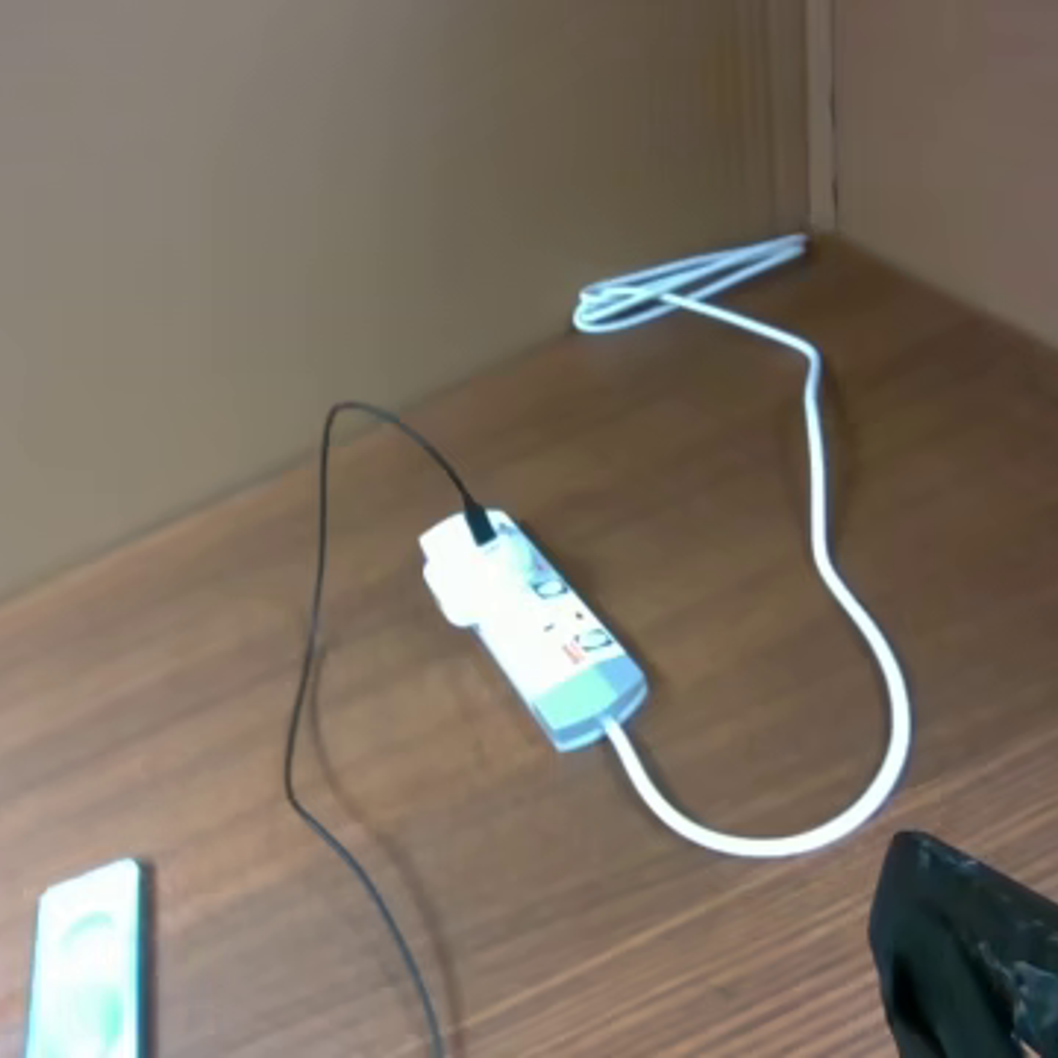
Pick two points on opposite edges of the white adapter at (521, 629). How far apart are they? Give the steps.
Real size ~ 6.7 cm
Edge pixels: (493, 654), (571, 587)
Apparent size = sqrt((571 - 493)**2 + (654 - 587)**2) = 103 px
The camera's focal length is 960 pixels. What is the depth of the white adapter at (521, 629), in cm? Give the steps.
Distance from the camera = focal length * real size / apparent size = 960 * 6.7 / 103 = 62.4 cm
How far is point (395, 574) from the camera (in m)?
0.71
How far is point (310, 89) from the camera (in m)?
0.68
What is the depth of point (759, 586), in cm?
59.6
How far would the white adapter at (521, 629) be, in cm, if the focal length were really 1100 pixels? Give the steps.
Distance from the camera = focal length * real size / apparent size = 1100 * 6.7 / 103 = 71.6 cm
